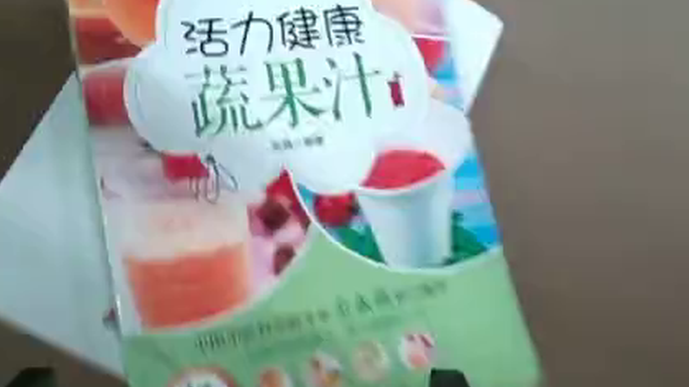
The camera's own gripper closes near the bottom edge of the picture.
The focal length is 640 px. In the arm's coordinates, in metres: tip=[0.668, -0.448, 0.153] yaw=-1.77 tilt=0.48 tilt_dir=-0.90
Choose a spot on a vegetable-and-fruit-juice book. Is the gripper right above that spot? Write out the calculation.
Vegetable-and-fruit-juice book: pixel (306, 261)
Going straight down, the gripper lands at: (184, 359)
Offset right in the picture ≈ 0.050 m
Offset up in the picture ≈ 0.040 m
Picture right, in the arm's axes = (cos(yaw), sin(yaw)) = (cos(-1.77), sin(-1.77)) = (-0.198, -0.980)
Picture up, in the arm's axes = (-sin(yaw), cos(yaw)) = (0.980, -0.198)
Move = offset right × picture right + offset up × picture up = 0.050 × (-0.198, -0.980) + 0.040 × (0.980, -0.198) = (0.029, -0.057) m
Target = tip + move = (0.668, -0.448) + (0.029, -0.057) = (0.697, -0.505) m
Distance to move = √(0.029² + (-0.057)²) = 0.064 m
Lined up (within 0.02 m)? 0.064 ≥ 0.02, so no
